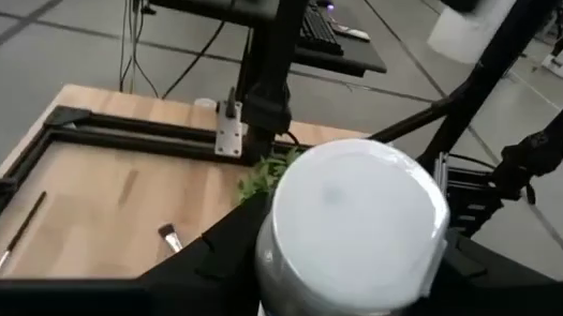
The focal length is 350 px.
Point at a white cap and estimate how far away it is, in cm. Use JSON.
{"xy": [351, 222], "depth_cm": 6.7}
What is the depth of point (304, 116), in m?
2.513
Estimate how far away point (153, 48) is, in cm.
274.2
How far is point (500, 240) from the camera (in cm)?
200.2
